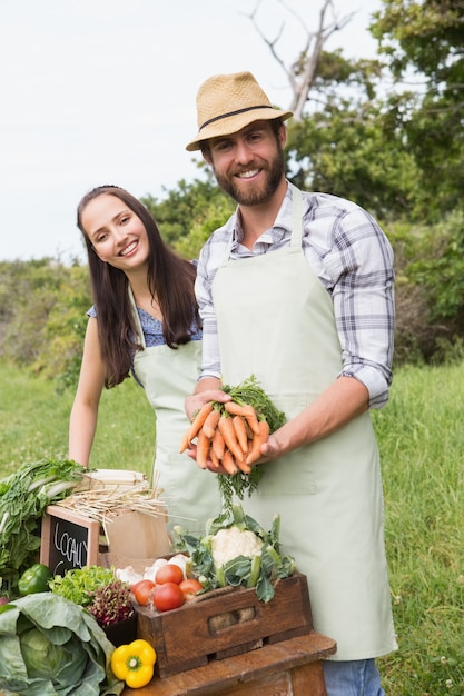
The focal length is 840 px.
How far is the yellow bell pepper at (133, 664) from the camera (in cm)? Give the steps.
Opposite edges: (136, 639), (136, 689)
Actual size ≈ 11.7 cm
Size in the image = 689 − 639 = 50 px
Distance from the camera = focal length × actual size / size in the image = 840 × 11.7 / 50 = 196.6 cm
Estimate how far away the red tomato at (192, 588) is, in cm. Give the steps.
Opposite edges: (182, 591), (199, 582)
Actual size ≈ 4.9 cm
Size in the image = √((199 − 182)² + (591 − 582)²) = 19 px
Distance from the camera = focal length × actual size / size in the image = 840 × 4.9 / 19 = 216.6 cm
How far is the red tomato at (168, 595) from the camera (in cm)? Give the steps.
Opposite edges: (152, 597), (184, 597)
Actual size ≈ 8.0 cm
Size in the image = 184 − 152 = 32 px
Distance from the camera = focal length × actual size / size in the image = 840 × 8.0 / 32 = 210.0 cm
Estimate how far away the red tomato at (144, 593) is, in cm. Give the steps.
Opposite edges: (143, 580), (143, 606)
Actual size ≈ 7.0 cm
Size in the image = 606 − 580 = 26 px
Distance from the camera = focal length × actual size / size in the image = 840 × 7.0 / 26 = 226.2 cm
